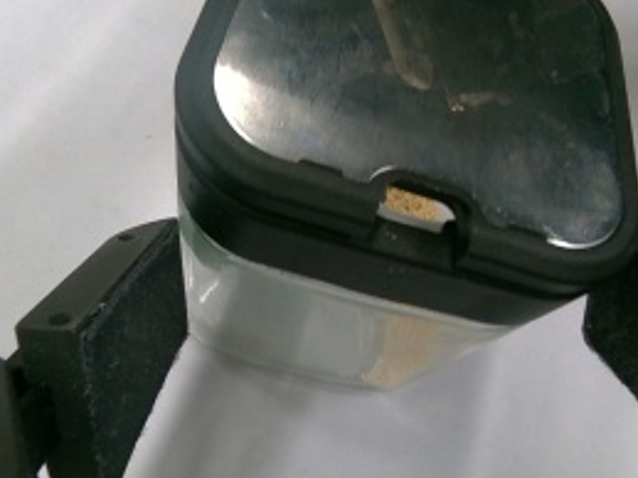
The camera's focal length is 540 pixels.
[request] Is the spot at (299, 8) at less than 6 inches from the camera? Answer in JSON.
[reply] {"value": true}
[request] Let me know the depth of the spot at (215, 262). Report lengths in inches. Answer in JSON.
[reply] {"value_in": 3}
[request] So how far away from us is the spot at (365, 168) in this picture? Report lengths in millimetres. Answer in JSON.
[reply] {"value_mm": 77}
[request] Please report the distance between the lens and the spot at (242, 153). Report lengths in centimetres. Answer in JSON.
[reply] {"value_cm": 7}
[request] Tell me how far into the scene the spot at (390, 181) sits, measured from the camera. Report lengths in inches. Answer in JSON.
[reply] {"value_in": 3}
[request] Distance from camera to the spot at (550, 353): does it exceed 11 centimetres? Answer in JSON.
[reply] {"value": true}
